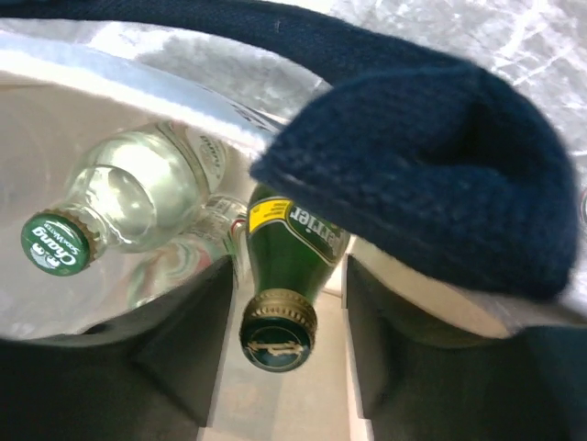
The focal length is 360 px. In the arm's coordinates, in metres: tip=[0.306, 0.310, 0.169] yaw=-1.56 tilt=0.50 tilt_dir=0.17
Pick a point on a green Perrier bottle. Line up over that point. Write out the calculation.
Green Perrier bottle: pixel (296, 248)
Going straight down, the gripper lands at: (287, 263)
Error right in the image ≈ 0.002 m
Error up in the image ≈ 0.001 m
Image right, in the arm's axes = (cos(yaw), sin(yaw)) = (cos(-1.56), sin(-1.56)) = (0.011, -1.000)
Image up, in the arm's axes = (-sin(yaw), cos(yaw)) = (1.000, 0.011)
Move = error right × image right + error up × image up = 0.002 × (0.011, -1.000) + 0.001 × (1.000, 0.011) = (0.001, -0.002) m
Target = tip + move = (0.306, 0.310) + (0.001, -0.002) = (0.307, 0.308) m
Length of the move = √(0.001² + (-0.002)²) = 0.002 m
Lined up before moving (within 0.02 m)? 0.002 < 0.02, so yes
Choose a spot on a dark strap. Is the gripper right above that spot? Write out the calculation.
Dark strap: pixel (355, 152)
Going straight down, the gripper lands at: (287, 263)
Error right in the image ≈ 0.023 m
Error up in the image ≈ 0.054 m
Image right, in the arm's axes = (cos(yaw), sin(yaw)) = (cos(-1.56), sin(-1.56)) = (0.011, -1.000)
Image up, in the arm's axes = (-sin(yaw), cos(yaw)) = (1.000, 0.011)
Move = error right × image right + error up × image up = 0.023 × (0.011, -1.000) + 0.054 × (1.000, 0.011) = (0.054, -0.022) m
Target = tip + move = (0.306, 0.310) + (0.054, -0.022) = (0.360, 0.288) m
Length of the move = √(0.054² + (-0.022)²) = 0.058 m
Lined up (within 0.02 m)? 0.058 ≥ 0.02, so no
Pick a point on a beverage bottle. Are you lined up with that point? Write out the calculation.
Beverage bottle: pixel (139, 186)
Going straight down, the gripper lands at: (287, 263)
Error right in the image ≈ -0.077 m
Error up in the image ≈ 0.023 m
Image right, in the arm's axes = (cos(yaw), sin(yaw)) = (cos(-1.56), sin(-1.56)) = (0.011, -1.000)
Image up, in the arm's axes = (-sin(yaw), cos(yaw)) = (1.000, 0.011)
Move = error right × image right + error up × image up = -0.077 × (0.011, -1.000) + 0.023 × (1.000, 0.011) = (0.022, 0.077) m
Target = tip + move = (0.306, 0.310) + (0.022, 0.077) = (0.328, 0.387) m
Length of the move = √(0.022² + 0.077²) = 0.080 m
Lined up (within 0.02 m)? 0.080 ≥ 0.02, so no
